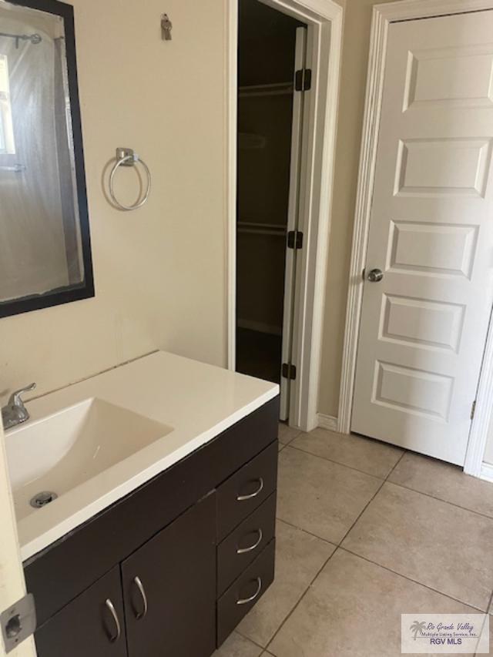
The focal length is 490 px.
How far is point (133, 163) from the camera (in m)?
1.45
